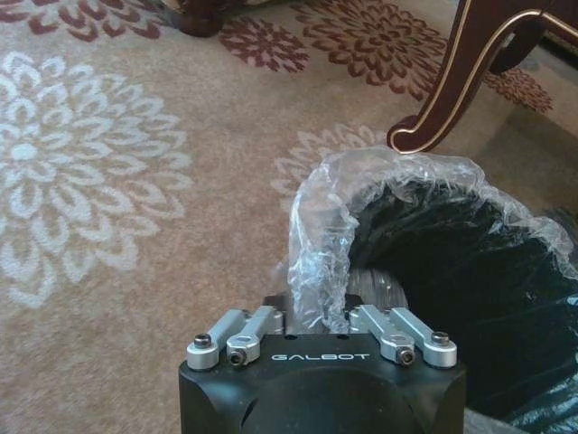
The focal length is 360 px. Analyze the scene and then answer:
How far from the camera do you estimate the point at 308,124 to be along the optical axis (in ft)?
2.287

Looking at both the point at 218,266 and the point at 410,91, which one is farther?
the point at 410,91

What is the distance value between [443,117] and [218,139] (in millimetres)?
403

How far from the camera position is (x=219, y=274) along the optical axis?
46.3 cm

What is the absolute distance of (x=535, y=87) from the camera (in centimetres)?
116.4

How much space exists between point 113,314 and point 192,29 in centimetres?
61.0

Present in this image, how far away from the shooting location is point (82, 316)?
0.389 m

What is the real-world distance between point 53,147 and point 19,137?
0.046 meters

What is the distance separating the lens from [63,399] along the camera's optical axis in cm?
34.3

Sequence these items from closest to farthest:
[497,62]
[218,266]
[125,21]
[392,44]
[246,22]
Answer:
1. [218,266]
2. [125,21]
3. [246,22]
4. [392,44]
5. [497,62]

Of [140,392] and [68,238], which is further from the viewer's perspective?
[68,238]

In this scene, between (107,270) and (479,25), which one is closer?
(107,270)

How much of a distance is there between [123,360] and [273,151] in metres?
0.395

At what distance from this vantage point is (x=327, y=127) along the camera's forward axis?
70.7 centimetres

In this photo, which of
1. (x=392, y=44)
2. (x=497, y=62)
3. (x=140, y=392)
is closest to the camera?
(x=140, y=392)

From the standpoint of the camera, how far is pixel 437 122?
2.125 feet

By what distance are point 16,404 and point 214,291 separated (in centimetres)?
21.6

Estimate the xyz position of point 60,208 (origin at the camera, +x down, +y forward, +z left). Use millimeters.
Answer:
(-17, 451, 294)

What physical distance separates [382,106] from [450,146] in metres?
0.180

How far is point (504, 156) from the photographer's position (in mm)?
855

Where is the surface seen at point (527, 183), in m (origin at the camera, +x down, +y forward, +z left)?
(-0.090, 0.819, -0.550)

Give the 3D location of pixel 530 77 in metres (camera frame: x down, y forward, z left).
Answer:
(-0.495, 1.207, -0.821)

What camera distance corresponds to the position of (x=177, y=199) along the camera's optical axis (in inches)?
20.03
